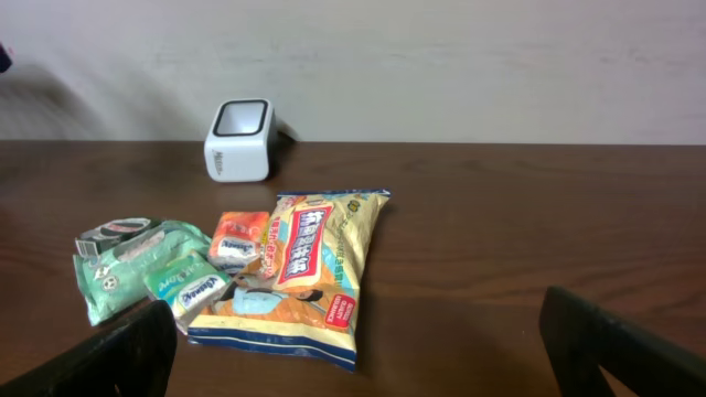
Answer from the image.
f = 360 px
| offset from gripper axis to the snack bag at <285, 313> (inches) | 1.9 to the left, then 4.7 down |
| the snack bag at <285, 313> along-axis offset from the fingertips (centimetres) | 13.5 |
